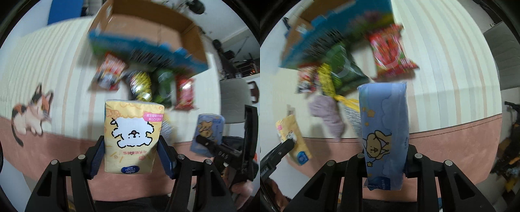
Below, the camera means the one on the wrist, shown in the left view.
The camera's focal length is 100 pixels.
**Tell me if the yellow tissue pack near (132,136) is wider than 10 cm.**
no

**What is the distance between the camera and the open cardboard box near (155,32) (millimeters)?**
It's 294 mm away.

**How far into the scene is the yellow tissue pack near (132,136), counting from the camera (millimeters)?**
Close to 103 mm.

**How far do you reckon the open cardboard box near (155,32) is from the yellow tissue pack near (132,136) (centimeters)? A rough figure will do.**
They're about 40 cm apart.

